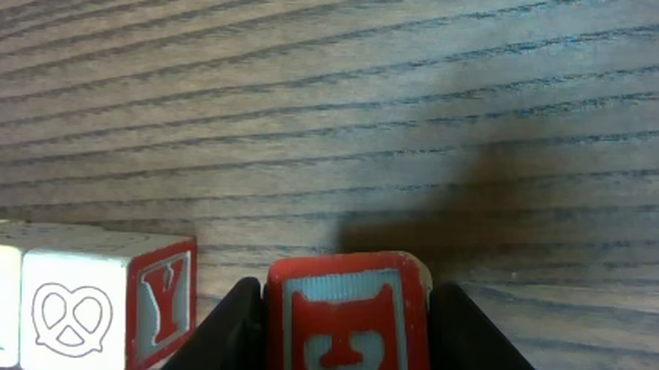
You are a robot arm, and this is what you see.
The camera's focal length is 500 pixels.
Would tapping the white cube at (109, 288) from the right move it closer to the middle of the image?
No
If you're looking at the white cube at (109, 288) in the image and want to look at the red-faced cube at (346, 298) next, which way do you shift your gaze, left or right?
Right
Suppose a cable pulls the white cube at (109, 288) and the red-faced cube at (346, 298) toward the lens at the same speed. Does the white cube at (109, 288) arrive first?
No
